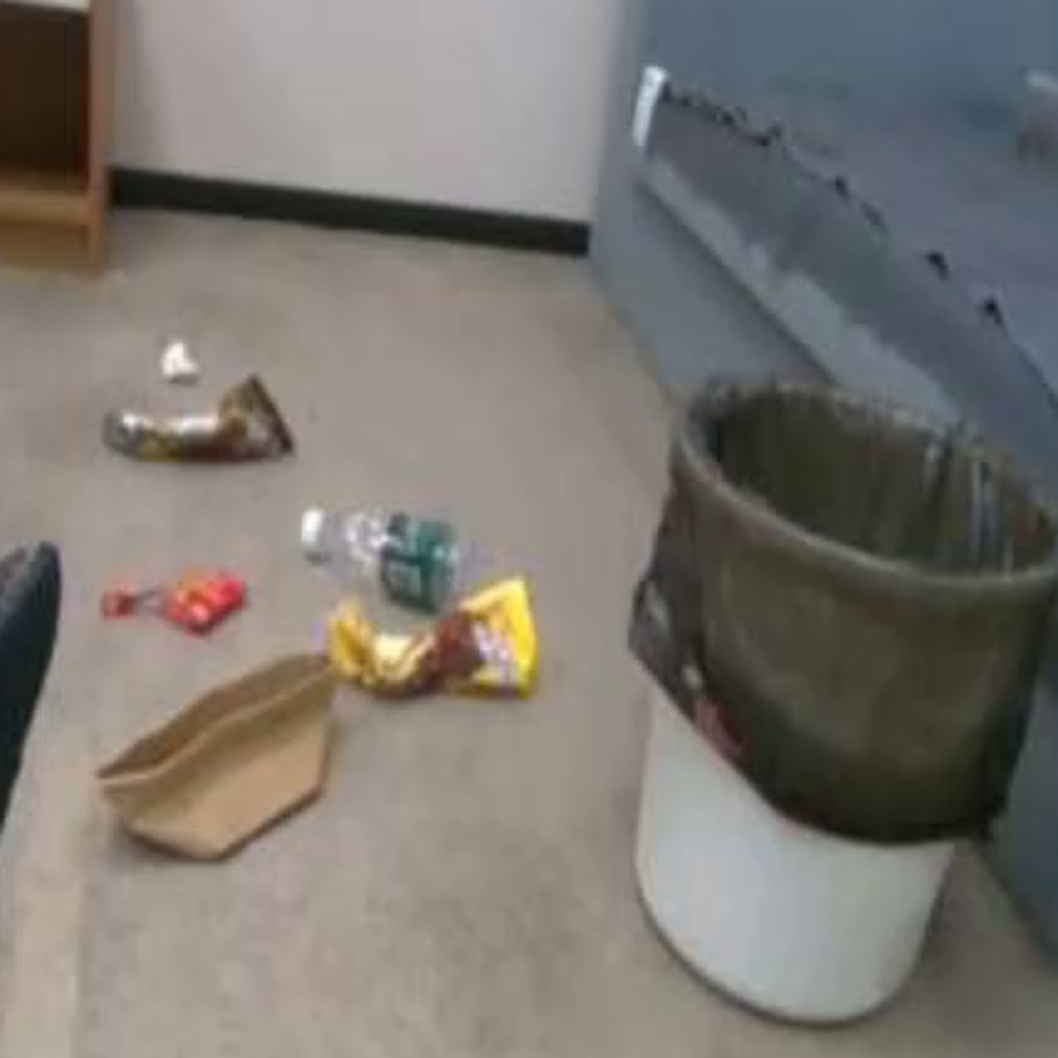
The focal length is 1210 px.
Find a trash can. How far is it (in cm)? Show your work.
Location: (854, 582)
Endpoints: (641, 659), (1015, 753)
Size in pixels = sqrt((1015 - 641)^2 + (753 - 659)^2) = 386 px
True size ≈ 22.1 cm
Depth = focal length * true size / size in pixels = 1210 * 22.1 / 386 = 69.3 cm
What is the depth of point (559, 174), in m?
2.027
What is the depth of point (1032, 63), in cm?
177.8
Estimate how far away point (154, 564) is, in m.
1.085
